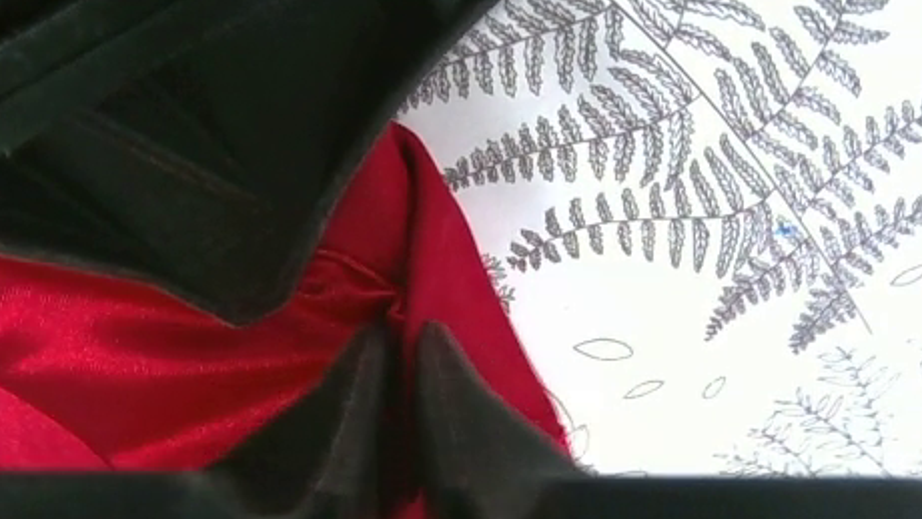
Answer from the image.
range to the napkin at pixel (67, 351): 16.4 cm
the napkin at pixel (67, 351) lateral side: left
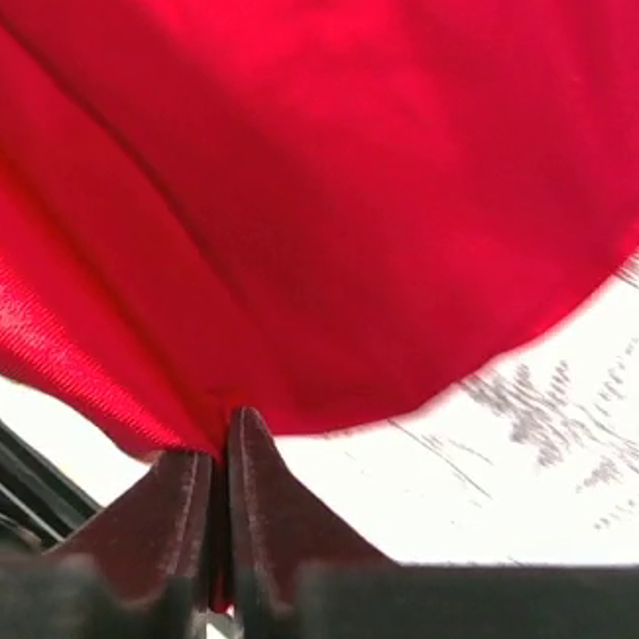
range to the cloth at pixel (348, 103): 21.7 cm
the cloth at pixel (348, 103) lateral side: right
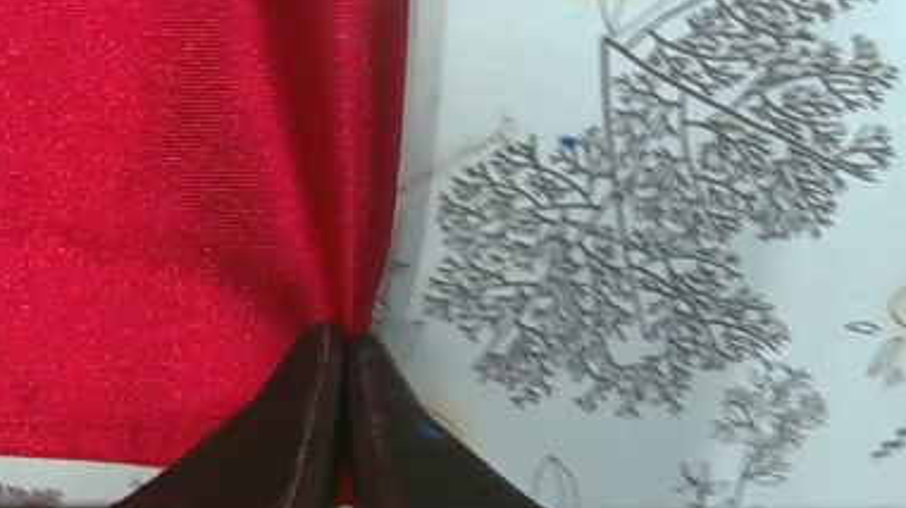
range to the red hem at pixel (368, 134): 14.1 cm
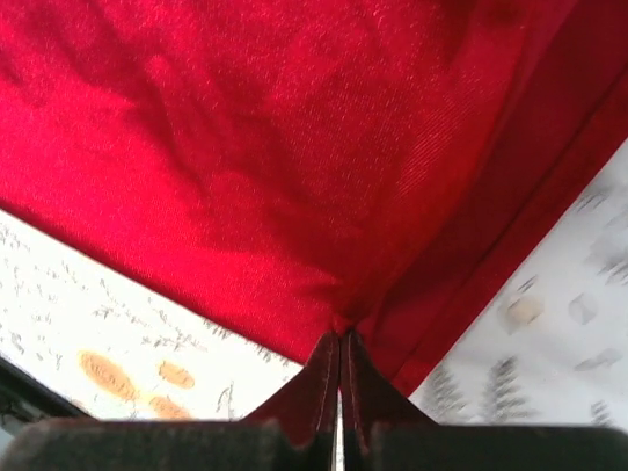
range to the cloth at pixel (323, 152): 11.7 cm
